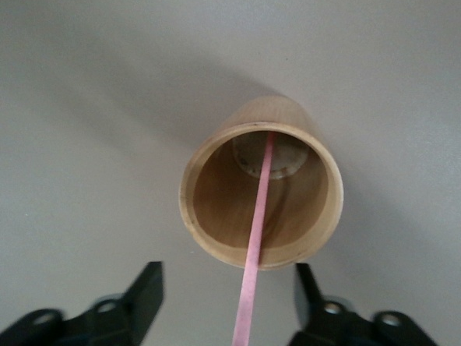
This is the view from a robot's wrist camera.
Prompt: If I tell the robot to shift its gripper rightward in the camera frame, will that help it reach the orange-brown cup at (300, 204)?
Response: Yes

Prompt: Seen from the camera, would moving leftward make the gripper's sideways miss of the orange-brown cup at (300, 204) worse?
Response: Yes

